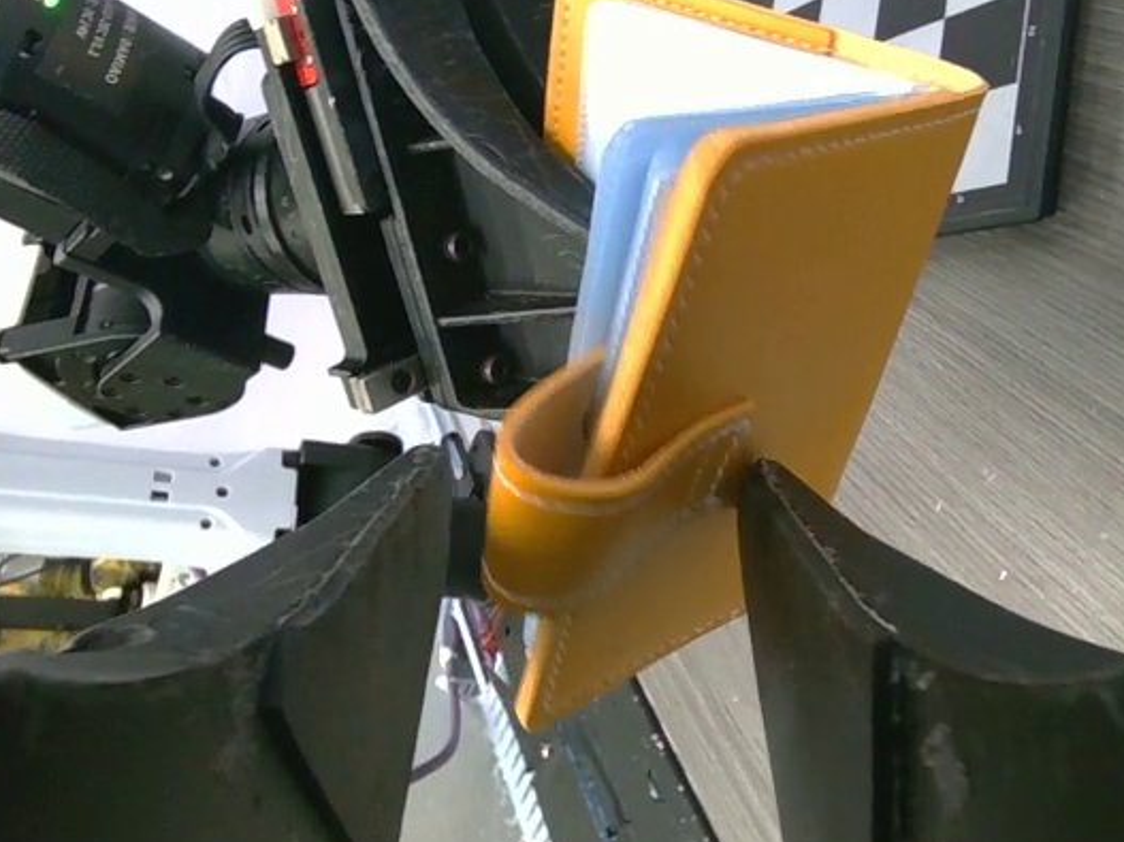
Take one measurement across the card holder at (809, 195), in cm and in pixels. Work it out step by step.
Physical span ≈ 12.1 cm
Edge pixels: (576, 710), (779, 15)
Span in the image = √((779 - 576)² + (710 - 15)²) = 724 px
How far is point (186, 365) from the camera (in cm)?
29.6
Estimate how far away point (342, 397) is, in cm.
82.7
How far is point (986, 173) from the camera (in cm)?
31.3
